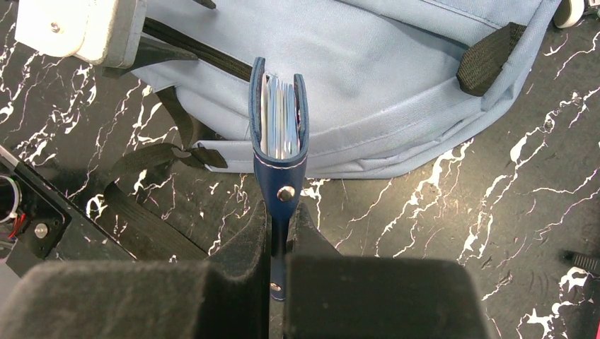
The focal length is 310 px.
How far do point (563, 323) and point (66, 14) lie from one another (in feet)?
1.399

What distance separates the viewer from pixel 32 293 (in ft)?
0.102

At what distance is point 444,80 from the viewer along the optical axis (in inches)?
10.74

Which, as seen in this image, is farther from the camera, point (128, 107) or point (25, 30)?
point (128, 107)

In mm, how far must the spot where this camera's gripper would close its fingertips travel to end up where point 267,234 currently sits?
50

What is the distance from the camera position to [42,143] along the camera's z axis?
42.7 cm

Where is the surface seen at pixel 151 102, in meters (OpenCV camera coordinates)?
(-0.191, -0.091, 0.392)

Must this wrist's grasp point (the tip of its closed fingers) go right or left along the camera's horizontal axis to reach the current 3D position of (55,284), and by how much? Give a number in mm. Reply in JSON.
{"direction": "left", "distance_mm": 18}

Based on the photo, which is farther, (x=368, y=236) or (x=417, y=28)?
(x=368, y=236)

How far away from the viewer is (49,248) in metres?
0.409

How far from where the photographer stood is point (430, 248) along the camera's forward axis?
306 mm

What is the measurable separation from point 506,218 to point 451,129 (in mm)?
102

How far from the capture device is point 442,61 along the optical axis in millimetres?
273

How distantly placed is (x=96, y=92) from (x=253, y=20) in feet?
0.874

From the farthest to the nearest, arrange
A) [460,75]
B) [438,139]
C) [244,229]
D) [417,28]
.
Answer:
[438,139] → [417,28] → [460,75] → [244,229]

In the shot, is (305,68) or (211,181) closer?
(305,68)

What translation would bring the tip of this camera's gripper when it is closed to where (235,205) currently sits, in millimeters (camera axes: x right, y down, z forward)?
(-67, 20, 206)

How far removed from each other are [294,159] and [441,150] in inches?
9.52

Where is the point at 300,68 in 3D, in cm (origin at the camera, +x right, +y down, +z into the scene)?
(0.0, -9.6, 28.3)

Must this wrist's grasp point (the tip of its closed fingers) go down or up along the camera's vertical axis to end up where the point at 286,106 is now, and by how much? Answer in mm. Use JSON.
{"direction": "up", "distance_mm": 40}

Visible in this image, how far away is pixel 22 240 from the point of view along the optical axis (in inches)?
16.58

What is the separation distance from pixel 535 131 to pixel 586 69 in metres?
0.072

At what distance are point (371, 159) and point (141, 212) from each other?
286 millimetres

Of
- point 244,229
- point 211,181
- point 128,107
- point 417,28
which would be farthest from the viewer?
point 128,107

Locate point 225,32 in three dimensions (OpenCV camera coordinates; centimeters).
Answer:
(-7.3, -13.6, 29.7)

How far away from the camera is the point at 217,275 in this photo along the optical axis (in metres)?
0.040

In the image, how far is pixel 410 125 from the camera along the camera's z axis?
25.9 centimetres
